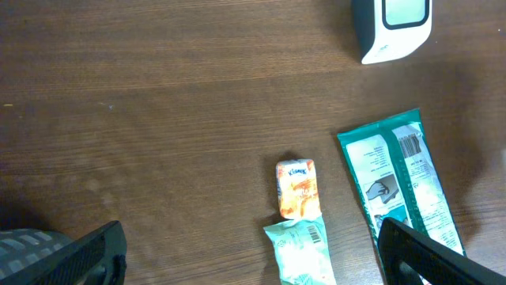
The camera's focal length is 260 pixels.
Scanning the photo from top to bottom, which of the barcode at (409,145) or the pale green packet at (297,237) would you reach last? the pale green packet
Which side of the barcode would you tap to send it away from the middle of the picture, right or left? left
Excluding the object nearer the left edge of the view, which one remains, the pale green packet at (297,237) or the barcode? the barcode
